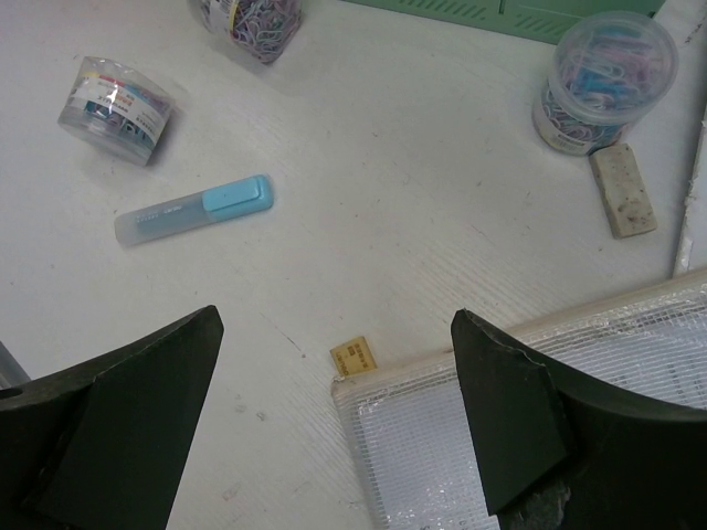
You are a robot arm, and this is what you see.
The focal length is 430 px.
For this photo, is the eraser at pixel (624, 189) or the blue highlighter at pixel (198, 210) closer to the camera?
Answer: The eraser.
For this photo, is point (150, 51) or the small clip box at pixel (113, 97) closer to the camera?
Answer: The small clip box at pixel (113, 97).
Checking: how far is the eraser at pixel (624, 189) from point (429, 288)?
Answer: 12.8 centimeters.
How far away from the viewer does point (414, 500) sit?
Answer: 25.0 centimeters.
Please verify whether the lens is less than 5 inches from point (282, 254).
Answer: No.
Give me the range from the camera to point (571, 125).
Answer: 24.1 centimeters.
